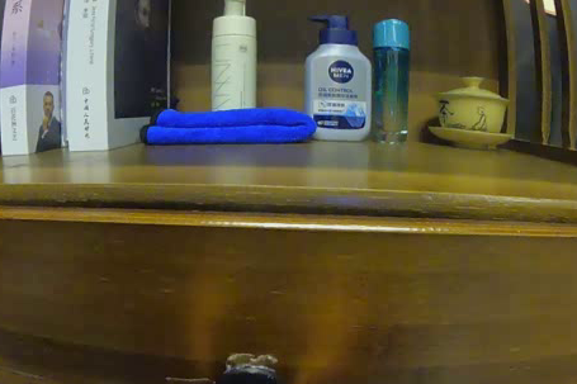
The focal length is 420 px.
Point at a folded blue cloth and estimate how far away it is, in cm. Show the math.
Position in the image: (230, 127)
Opposite edges: (148, 127), (316, 124)
Apparent span = sqrt((316 - 148)**2 + (127 - 124)**2) = 168 px
Physical span ~ 13.3 cm
Distance from the camera = focal length * physical span / apparent span = 420 * 13.3 / 168 = 33.2 cm
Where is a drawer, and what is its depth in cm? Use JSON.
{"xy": [284, 312], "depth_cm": 14.0}
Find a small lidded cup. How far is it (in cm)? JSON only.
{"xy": [473, 109], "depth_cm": 34.5}
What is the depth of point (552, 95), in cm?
31.4
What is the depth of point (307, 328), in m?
0.142
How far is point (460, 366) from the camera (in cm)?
14.2
